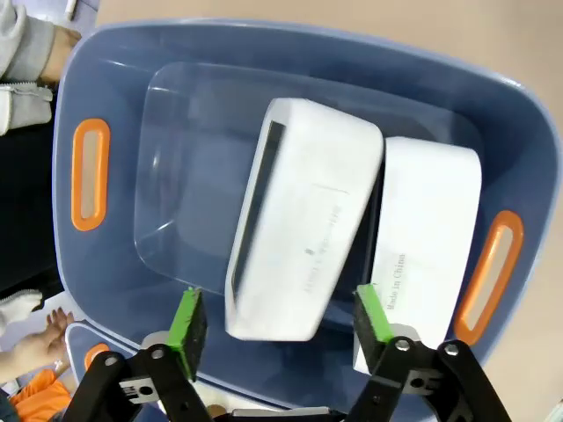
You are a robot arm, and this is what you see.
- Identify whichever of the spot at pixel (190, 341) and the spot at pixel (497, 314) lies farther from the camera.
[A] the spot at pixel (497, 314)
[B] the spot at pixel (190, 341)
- [A] the spot at pixel (497, 314)
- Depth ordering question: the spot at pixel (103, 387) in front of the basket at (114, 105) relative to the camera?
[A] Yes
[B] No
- [A] Yes
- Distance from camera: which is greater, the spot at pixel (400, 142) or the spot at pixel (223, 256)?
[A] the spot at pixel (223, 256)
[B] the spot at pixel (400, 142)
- [A] the spot at pixel (223, 256)
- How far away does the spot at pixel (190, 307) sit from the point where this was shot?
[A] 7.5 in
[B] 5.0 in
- [B] 5.0 in
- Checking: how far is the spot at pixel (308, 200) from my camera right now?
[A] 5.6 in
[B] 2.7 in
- [A] 5.6 in
